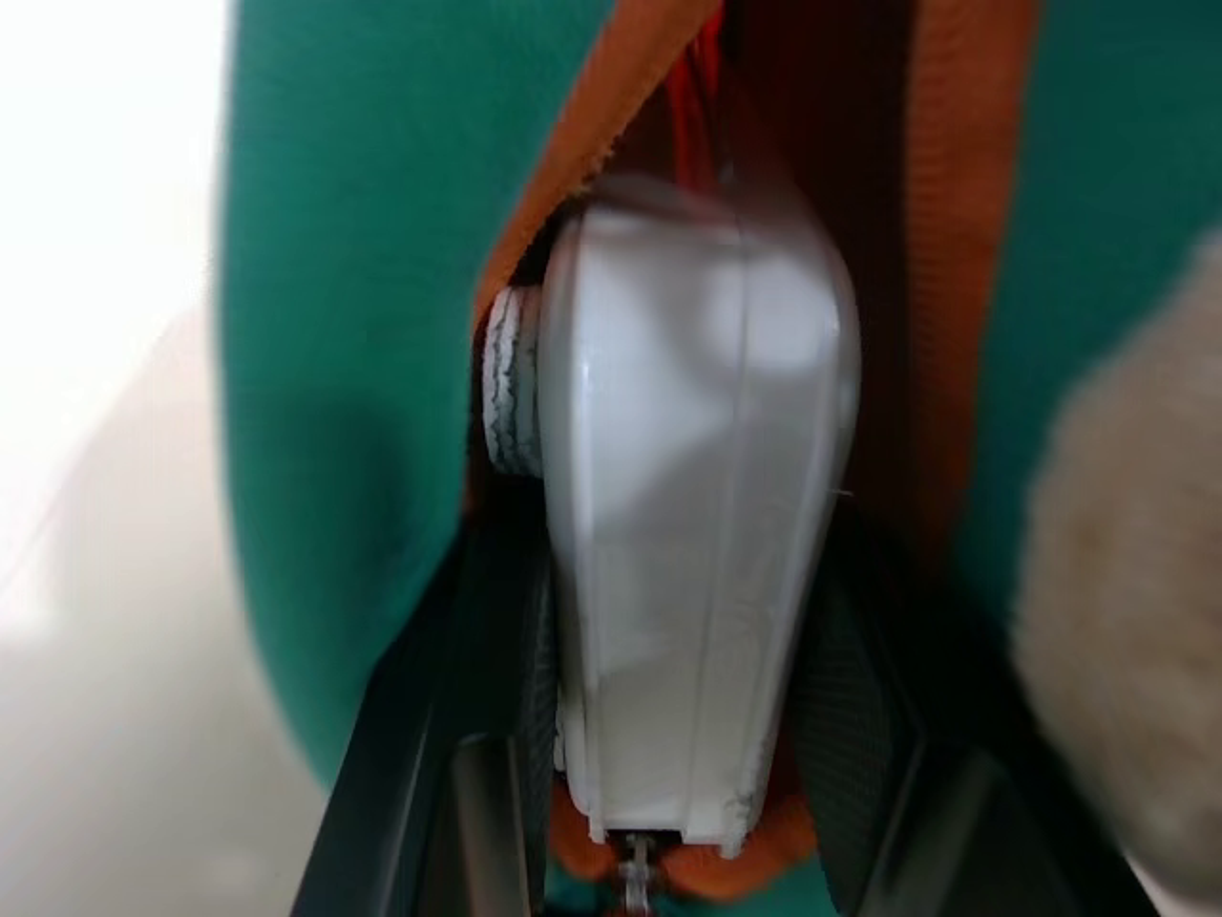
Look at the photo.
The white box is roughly 2.5 centimetres across.
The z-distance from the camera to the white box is 6.6 centimetres.
